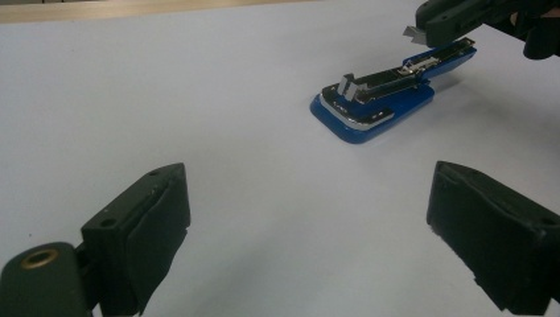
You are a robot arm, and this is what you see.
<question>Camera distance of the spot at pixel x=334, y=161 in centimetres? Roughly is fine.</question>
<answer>21 centimetres.</answer>
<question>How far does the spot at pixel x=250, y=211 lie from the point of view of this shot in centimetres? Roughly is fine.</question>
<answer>17 centimetres.</answer>
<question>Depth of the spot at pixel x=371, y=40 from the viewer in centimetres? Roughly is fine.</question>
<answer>37 centimetres.</answer>
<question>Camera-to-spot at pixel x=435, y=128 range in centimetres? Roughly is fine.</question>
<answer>26 centimetres.</answer>
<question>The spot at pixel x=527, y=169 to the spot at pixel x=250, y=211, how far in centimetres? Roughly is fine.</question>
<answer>24 centimetres.</answer>
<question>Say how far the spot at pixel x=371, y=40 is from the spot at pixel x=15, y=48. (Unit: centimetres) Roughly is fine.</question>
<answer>37 centimetres.</answer>
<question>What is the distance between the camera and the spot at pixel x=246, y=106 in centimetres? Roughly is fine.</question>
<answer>23 centimetres.</answer>
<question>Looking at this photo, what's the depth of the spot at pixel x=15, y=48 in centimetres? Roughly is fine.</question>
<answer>23 centimetres.</answer>
